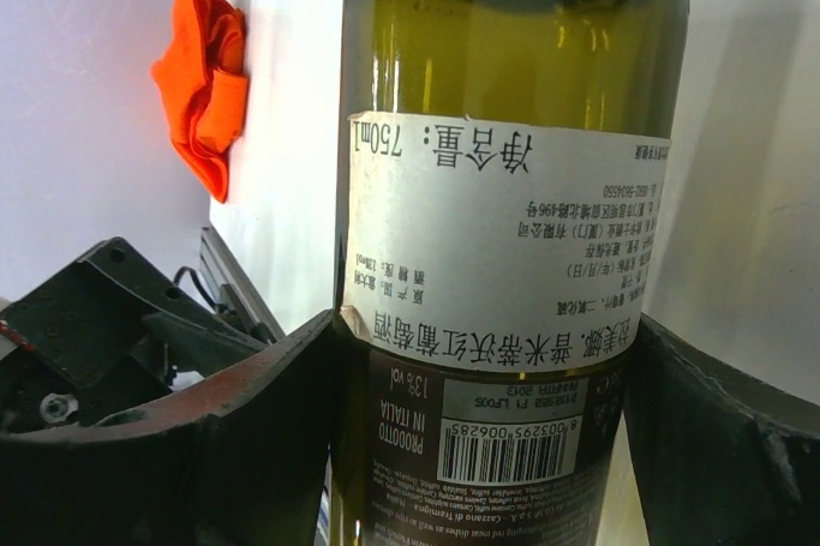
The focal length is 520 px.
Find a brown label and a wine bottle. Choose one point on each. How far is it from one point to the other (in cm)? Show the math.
Brown label: at (491, 447), depth ≈ 10.0 cm
Wine bottle: at (513, 65), depth ≈ 8.5 cm
Difference across the image ≈ 6.8 cm
Depth difference = 10.0 − 8.5 = 1.5 cm
Total distance = √(difference across the image² + depth difference²) = √(6.8² + 1.5²) = 7.0 cm
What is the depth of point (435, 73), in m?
0.087
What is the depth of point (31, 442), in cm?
4.3
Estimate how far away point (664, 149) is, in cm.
10.5
